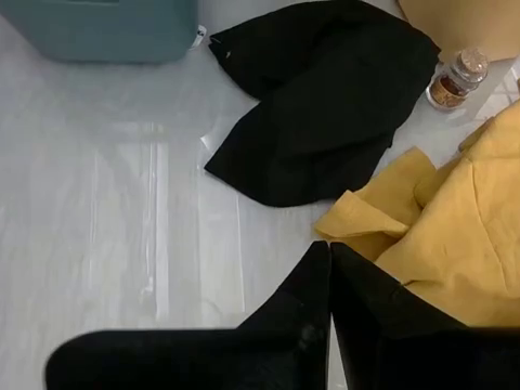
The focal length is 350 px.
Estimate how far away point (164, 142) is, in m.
0.316
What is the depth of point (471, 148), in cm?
31.9
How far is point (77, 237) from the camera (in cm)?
27.5
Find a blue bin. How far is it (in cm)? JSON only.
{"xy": [89, 30], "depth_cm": 28.4}
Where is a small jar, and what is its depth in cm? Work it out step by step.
Position in the image: (459, 77)
Opposite edges: (443, 66), (470, 91)
Size in the image = √((470 − 443)² + (91 − 66)²) = 37 px
True size ≈ 3.7 cm
Distance = focal length × true size / size in the image = 350 × 3.7 / 37 = 35.0 cm
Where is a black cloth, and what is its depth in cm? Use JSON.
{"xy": [334, 63], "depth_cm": 31.7}
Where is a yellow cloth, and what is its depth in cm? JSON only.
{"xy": [483, 250], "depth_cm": 27.5}
